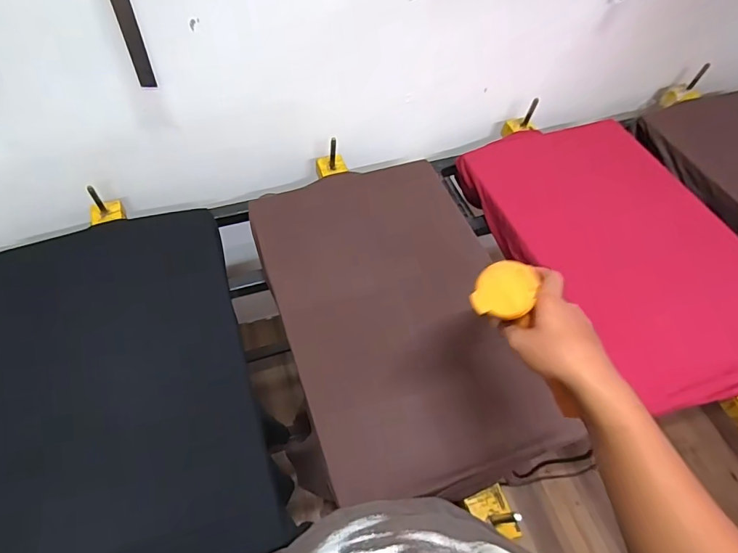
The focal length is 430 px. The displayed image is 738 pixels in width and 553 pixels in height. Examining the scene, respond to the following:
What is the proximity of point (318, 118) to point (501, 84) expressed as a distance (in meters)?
0.428

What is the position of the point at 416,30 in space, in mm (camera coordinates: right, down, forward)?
(86, -477, 847)

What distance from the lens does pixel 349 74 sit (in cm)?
90.4

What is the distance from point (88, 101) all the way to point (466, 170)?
783 millimetres

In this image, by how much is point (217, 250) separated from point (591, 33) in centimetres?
93.6

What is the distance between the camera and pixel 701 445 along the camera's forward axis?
1.626 meters

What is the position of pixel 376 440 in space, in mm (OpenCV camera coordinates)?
(8, 253, 664)

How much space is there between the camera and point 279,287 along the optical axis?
30.43 inches

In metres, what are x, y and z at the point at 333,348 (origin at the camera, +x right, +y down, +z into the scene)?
(-0.066, 0.124, 0.731)

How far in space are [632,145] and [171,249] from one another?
3.411 ft

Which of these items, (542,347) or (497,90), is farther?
(497,90)

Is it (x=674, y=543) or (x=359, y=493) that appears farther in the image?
(x=359, y=493)

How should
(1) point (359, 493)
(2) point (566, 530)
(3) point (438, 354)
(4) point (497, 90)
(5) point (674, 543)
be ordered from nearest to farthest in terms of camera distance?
(5) point (674, 543) < (1) point (359, 493) < (3) point (438, 354) < (4) point (497, 90) < (2) point (566, 530)

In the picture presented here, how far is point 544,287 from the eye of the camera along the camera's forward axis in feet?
1.692

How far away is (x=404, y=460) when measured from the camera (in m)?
0.655

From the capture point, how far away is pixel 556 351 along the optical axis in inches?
18.23

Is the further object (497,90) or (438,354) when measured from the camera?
(497,90)

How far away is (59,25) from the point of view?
0.638 meters

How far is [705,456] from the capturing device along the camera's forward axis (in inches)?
62.43

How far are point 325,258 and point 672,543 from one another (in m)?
0.607

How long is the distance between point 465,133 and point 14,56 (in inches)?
37.20

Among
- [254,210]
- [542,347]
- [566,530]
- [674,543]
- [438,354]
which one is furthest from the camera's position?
[566,530]

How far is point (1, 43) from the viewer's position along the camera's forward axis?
621mm
